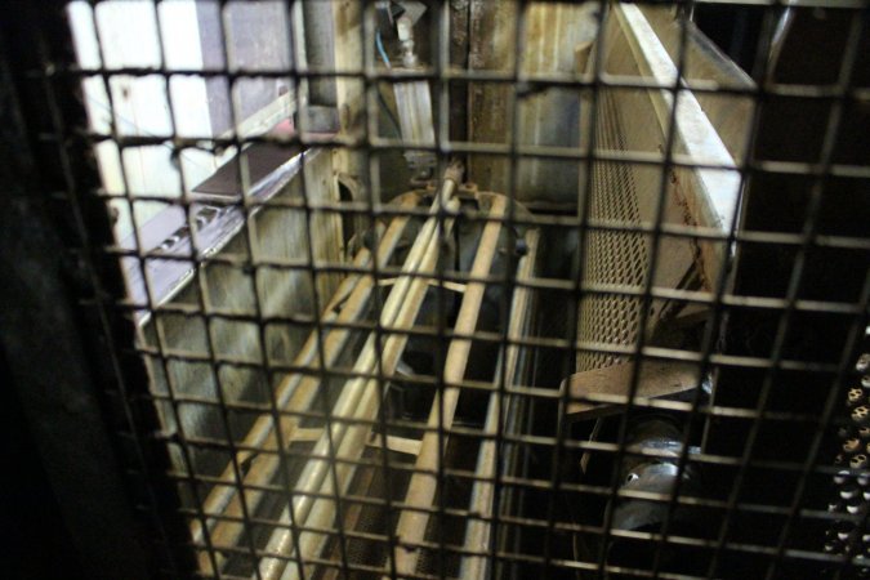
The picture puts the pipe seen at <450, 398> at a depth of 2.9 meters.
